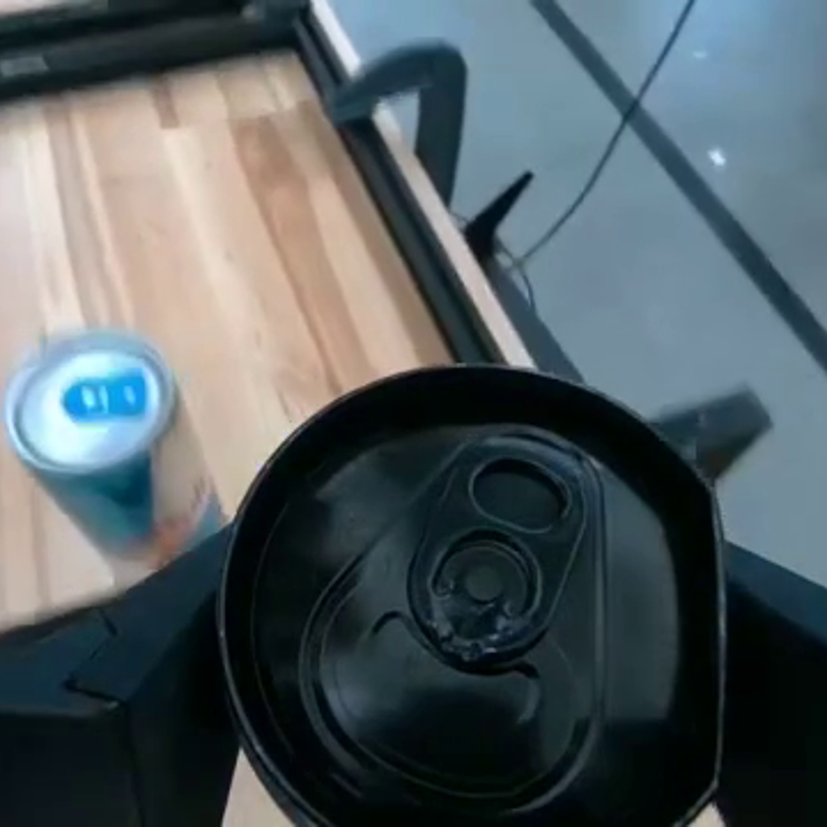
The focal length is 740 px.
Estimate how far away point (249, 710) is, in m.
0.07
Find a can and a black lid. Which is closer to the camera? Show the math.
Can: at (97, 426), depth ≈ 22.3 cm
Black lid: at (472, 616), depth ≈ 7.6 cm
Comparison: 7.6 < 22.3
Closer: black lid
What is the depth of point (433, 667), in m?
0.08
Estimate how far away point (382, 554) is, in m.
0.08
